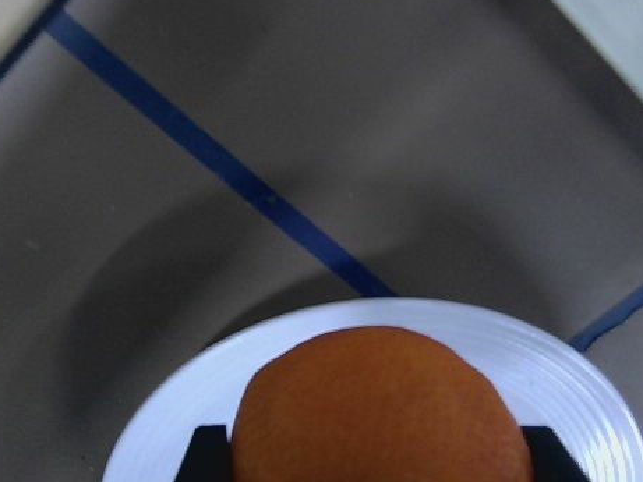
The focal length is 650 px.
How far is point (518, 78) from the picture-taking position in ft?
0.746

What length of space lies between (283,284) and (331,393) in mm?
129

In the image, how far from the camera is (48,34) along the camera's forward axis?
212 mm

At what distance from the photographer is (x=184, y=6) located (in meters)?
0.212

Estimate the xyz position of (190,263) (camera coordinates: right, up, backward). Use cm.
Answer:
(-5.1, -0.9, -25.1)

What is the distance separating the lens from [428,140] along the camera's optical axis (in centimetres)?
23.5

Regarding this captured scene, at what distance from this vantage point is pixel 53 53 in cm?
21.6

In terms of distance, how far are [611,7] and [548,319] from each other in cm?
12.3

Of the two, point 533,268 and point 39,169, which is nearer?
point 39,169

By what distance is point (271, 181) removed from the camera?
9.41 inches

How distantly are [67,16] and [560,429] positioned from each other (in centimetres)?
23.5

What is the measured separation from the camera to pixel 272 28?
217 mm

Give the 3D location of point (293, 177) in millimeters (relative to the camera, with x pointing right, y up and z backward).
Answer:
(-10, 23, -239)

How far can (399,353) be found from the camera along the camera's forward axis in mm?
142

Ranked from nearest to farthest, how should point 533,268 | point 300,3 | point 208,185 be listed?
point 300,3, point 208,185, point 533,268

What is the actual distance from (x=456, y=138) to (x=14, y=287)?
0.584ft

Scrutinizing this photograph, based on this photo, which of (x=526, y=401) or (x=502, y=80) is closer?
(x=502, y=80)

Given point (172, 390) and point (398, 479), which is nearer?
point (398, 479)

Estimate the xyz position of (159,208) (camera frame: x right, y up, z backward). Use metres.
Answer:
(-0.060, 0.012, -0.241)

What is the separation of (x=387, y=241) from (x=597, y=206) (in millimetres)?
82

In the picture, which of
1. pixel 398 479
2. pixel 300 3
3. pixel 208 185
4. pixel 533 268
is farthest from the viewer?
pixel 533 268

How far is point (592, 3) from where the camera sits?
21.4 cm

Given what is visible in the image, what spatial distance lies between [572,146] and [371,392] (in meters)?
0.151
